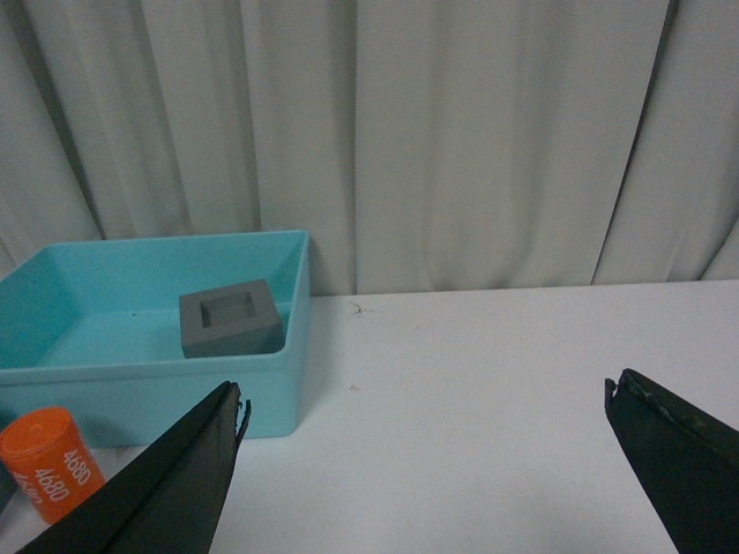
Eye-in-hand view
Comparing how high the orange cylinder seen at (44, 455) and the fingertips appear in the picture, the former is lower.
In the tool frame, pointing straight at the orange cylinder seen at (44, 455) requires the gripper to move down.
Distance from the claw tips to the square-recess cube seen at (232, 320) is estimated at 0.374 m.
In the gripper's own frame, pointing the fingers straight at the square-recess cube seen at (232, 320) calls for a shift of 0.143 m left and 0.185 m down.
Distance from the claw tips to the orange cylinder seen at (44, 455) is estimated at 0.329 m.
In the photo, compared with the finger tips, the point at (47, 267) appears higher.
